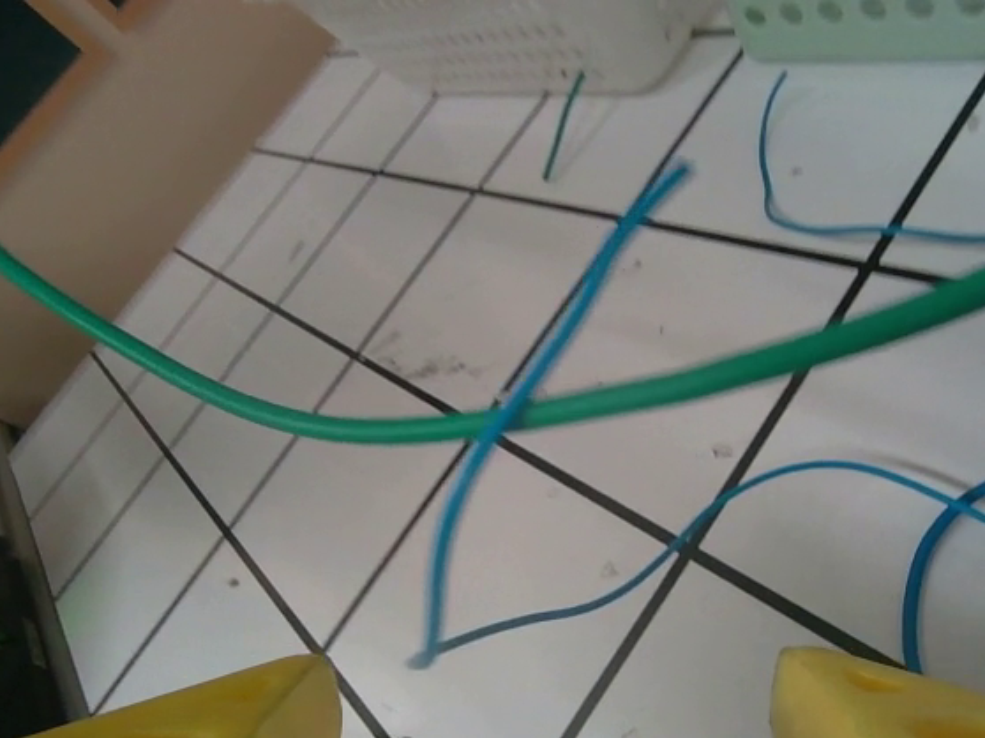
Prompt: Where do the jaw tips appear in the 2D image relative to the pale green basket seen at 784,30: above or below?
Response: In the 2D image, the jaw tips are below the pale green basket seen at 784,30.

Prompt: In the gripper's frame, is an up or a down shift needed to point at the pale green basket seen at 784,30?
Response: It's up.

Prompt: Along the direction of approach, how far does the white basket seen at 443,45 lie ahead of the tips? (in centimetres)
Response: Roughly 31.6 cm ahead of the tips.

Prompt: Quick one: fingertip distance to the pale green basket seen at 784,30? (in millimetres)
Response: Distance is 253 mm.

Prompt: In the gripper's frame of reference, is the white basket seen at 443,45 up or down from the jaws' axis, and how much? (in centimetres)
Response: Go 9.0 cm up.

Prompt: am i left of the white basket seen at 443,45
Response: No.

